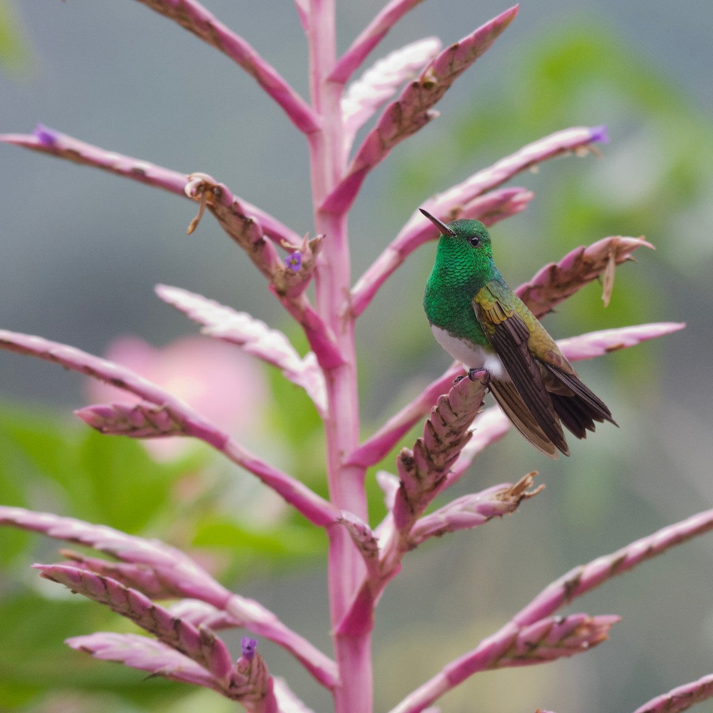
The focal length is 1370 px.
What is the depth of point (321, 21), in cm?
44.4
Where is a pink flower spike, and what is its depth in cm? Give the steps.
Pixel: (414, 108)
Endpoints: (321, 210), (516, 6)
Apparent span = √((516 - 321)² + (210 - 6)²) = 282 px
Actual span ≈ 7.8 cm
Distance from the camera = focal length · actual span / apparent span = 1370 · 7.8 / 282 = 37.9 cm
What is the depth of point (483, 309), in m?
0.389
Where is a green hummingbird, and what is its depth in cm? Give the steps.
Pixel: (504, 341)
Endpoints: (420, 209), (568, 453)
Apparent span = √((568 - 420)² + (453 - 209)²) = 285 px
Actual span ≈ 8.1 cm
Distance from the camera = focal length · actual span / apparent span = 1370 · 8.1 / 285 = 38.9 cm
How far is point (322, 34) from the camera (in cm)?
44.3
